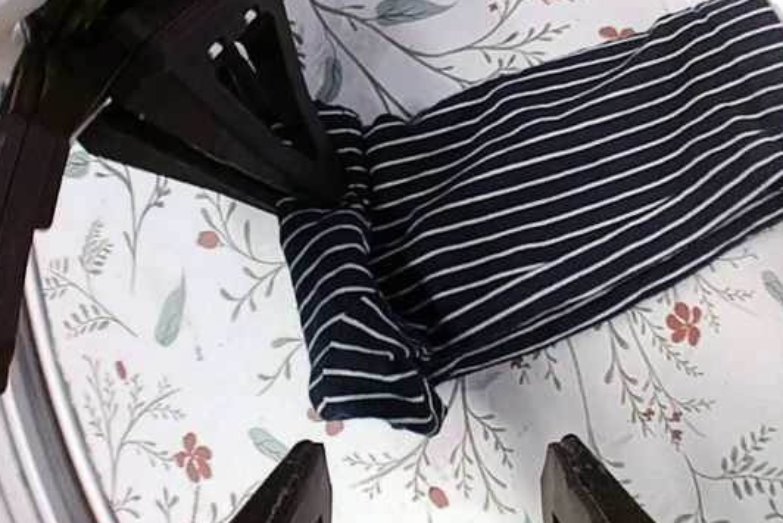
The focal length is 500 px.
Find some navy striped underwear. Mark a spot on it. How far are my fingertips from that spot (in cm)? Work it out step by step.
Where the fingertips would meet: pixel (435, 460), depth ≈ 9.3 cm
Navy striped underwear: pixel (560, 192), depth ≈ 15.7 cm
Ahead = object depth - fingertip depth = 15.7 - 9.3 = 6.4 cm
Right of the fingertips ≈ 4.1 cm
Down from the fingertips ≈ -5.6 cm
Total distance = √(ahead² + right² + down²) = √(6.4² + 4.1² + (-5.6)²) = 9.4 cm
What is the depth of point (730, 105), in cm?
15.0
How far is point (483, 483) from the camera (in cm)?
14.6
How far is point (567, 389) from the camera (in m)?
0.150
